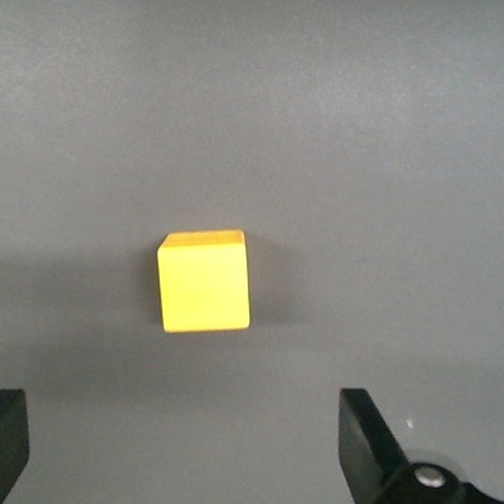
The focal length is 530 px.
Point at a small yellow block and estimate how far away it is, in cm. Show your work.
Location: (201, 265)
Edge pixels: (160, 284), (247, 278)
Size in the image = sqrt((247 - 160)^2 + (284 - 278)^2) = 87 px
Physical size: about 4.8 cm
Distance = focal length * physical size / size in the image = 530 * 4.8 / 87 = 29.2 cm
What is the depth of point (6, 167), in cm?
34.3
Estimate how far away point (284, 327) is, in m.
0.354
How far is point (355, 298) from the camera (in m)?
0.350
